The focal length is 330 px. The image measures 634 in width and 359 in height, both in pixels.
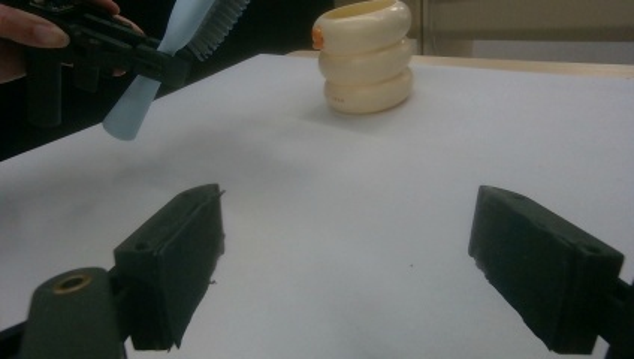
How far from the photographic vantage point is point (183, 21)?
0.820ft

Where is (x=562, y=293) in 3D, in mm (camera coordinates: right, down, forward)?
(50, 23, 66)

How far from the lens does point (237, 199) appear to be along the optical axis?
276 millimetres

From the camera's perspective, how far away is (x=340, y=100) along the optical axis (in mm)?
359

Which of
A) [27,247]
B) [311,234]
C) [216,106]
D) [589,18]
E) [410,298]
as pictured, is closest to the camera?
[410,298]

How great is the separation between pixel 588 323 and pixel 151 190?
0.331 metres

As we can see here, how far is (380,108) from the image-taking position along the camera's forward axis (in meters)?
0.354

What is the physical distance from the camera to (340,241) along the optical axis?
0.213 m

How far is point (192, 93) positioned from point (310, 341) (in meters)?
0.505

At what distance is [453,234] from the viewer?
0.200 meters

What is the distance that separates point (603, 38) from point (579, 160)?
5.019 feet

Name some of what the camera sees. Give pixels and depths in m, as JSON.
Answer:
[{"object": "brush", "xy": [186, 35], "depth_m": 0.257}]

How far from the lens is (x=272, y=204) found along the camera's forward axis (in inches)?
10.29

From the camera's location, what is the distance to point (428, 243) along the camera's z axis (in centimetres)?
19.8

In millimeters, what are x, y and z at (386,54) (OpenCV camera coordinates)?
(70, -125, 324)

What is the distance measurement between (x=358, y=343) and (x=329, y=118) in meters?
0.260

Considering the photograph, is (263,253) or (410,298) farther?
(263,253)

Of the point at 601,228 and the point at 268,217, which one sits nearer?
the point at 601,228
